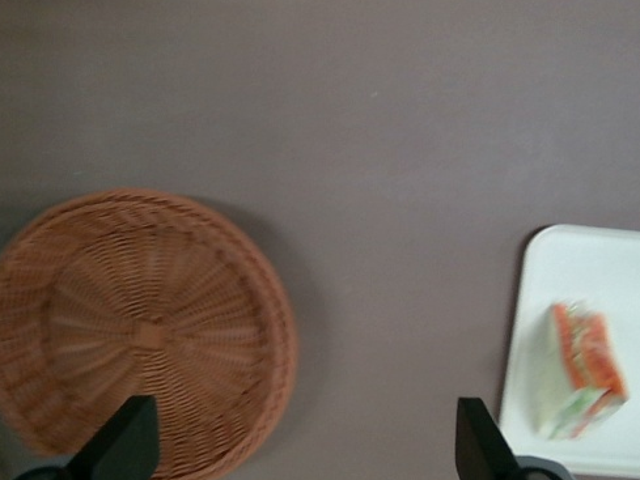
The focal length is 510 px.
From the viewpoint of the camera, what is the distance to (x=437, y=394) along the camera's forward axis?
20.96 inches

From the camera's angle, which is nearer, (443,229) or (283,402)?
(283,402)

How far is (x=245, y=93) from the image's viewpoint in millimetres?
495

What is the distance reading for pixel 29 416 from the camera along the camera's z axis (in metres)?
0.500

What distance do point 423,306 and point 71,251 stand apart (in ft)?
1.156

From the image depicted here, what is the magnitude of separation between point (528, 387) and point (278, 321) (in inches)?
10.94

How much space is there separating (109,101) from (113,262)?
0.156 m

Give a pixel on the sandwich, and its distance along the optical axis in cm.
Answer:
(583,369), 43.7 cm

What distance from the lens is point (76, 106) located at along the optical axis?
1.645ft

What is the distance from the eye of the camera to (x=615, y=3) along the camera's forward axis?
473 millimetres

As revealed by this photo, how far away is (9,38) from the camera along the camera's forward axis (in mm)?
495

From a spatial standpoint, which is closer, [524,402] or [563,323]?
[563,323]

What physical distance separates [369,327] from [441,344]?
78 millimetres

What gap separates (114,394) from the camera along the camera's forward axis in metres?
0.526

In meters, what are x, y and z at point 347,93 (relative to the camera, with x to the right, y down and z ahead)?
(0.027, -0.142, 0.492)

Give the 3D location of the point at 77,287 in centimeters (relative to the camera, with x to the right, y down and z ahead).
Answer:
(-23.7, 4.6, 51.1)

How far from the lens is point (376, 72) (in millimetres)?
489
